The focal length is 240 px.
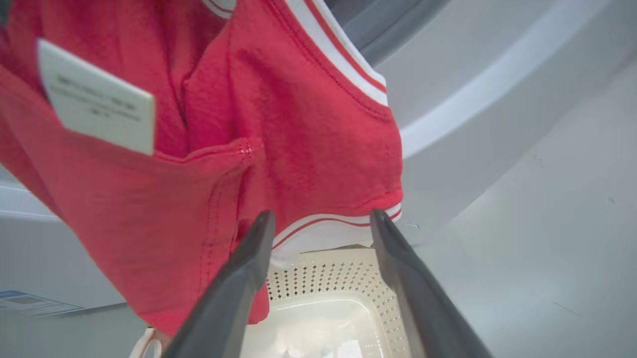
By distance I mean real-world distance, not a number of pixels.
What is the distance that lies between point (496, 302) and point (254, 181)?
0.459m

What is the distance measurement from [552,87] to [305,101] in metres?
0.180

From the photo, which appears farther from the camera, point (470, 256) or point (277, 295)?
point (470, 256)

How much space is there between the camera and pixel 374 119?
12.2 cm

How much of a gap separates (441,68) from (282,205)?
12.9 centimetres

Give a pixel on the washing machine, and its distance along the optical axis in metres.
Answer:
(463, 149), 0.199 metres

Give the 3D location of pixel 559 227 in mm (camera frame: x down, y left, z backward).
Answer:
(73, -509, -496)

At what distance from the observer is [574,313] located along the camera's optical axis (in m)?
0.391

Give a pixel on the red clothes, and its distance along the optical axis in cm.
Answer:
(298,125), 12.0 cm

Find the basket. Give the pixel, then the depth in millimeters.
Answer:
(326, 285), 339 millimeters

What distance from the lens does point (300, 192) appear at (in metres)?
0.145

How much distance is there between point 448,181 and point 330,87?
0.182 metres

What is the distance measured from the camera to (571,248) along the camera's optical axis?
468mm

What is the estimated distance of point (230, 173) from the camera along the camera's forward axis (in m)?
0.113

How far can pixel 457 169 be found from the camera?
22.6cm

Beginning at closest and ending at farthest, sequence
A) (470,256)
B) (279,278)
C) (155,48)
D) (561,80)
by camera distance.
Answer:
(155,48) → (561,80) → (279,278) → (470,256)

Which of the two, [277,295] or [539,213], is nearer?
[277,295]

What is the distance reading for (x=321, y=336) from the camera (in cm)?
33.5

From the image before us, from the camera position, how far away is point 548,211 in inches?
20.48

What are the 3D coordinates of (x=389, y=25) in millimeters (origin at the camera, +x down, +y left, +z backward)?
(-83, -35, -117)
